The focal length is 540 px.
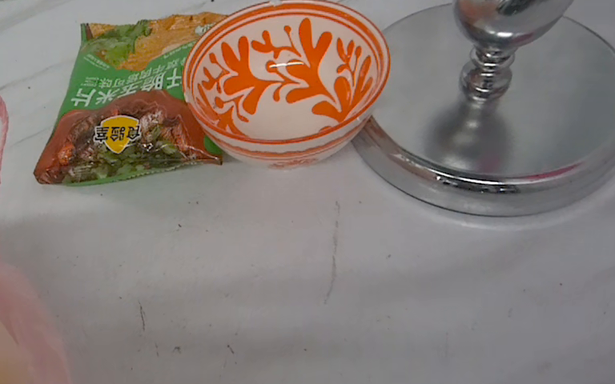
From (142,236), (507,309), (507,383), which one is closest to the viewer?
(507,383)

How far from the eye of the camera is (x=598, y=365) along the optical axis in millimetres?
279

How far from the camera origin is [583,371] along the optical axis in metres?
0.277

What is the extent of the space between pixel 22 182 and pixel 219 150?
0.146m

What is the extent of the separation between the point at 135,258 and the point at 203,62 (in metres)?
0.121

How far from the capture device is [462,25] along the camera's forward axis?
1.043 ft

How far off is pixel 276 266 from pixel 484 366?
105 millimetres

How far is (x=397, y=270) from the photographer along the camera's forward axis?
30.5 cm

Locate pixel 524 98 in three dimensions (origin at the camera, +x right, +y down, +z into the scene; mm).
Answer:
(114, -49, 351)

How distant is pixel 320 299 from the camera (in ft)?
0.966

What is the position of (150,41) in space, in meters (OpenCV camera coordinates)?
(-0.120, -0.107, 0.394)

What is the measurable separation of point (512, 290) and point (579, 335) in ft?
0.099

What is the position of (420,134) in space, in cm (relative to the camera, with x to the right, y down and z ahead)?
(5.8, -3.1, 33.7)

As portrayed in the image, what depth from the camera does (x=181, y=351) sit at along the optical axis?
10.84 inches

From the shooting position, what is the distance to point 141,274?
11.84 inches

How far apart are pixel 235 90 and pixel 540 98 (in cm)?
17.2

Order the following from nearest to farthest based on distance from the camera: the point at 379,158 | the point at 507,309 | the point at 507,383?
the point at 507,383, the point at 507,309, the point at 379,158

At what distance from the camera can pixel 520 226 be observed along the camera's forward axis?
0.321m

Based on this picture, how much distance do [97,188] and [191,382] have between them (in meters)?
0.143

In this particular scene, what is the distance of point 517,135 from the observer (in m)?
0.336

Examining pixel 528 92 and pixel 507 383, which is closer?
pixel 507 383

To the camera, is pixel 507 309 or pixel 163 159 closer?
pixel 507 309
